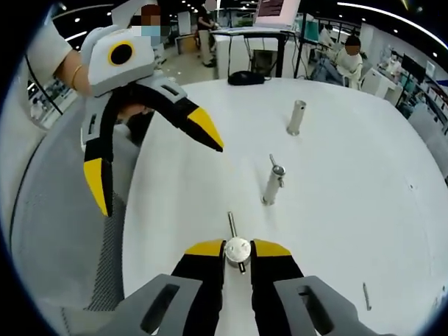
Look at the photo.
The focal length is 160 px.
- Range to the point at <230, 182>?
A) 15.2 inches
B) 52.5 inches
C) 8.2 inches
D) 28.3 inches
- C
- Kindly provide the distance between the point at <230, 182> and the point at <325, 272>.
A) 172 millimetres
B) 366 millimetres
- A
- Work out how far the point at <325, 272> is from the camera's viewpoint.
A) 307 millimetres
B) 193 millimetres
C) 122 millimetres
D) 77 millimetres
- C
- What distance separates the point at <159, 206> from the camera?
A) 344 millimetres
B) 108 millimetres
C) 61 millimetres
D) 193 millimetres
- D
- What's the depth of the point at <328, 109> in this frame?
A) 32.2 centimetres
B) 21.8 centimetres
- A
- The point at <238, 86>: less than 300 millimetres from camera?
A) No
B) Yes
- A
